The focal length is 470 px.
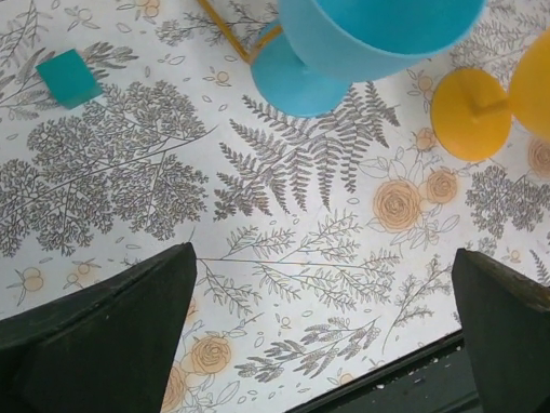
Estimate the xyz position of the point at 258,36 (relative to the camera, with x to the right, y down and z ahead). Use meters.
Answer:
(-0.011, -0.121, 0.332)

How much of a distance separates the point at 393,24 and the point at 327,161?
4.84 inches

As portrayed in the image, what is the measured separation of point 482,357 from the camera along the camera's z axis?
11.7 centimetres

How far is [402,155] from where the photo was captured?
0.35 meters

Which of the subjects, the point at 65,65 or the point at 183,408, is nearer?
the point at 65,65

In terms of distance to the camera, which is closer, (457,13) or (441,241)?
(457,13)

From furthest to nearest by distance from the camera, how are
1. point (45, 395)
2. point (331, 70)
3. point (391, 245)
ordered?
point (391, 245) → point (331, 70) → point (45, 395)

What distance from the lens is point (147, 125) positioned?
32.2 centimetres

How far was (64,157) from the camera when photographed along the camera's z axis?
1.032 feet

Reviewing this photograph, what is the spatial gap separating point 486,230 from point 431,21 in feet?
0.70

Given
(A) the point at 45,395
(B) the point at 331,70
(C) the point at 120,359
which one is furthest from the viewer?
(B) the point at 331,70

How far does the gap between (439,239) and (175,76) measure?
9.11 inches

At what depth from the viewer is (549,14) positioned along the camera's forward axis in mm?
374

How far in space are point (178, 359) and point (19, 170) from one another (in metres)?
0.16

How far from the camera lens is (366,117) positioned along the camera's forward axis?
34.8 cm

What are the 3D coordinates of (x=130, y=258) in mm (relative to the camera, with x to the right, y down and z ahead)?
(-95, 35, 322)

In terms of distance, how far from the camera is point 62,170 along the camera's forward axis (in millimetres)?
315

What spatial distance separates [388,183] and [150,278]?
0.857ft

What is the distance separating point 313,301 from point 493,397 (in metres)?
0.23

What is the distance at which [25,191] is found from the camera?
311 millimetres

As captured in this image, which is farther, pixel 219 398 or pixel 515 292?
pixel 219 398

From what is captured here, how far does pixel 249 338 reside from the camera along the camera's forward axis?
0.34 m

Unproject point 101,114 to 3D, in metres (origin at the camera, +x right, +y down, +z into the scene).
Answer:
(-0.113, -0.061, 0.318)
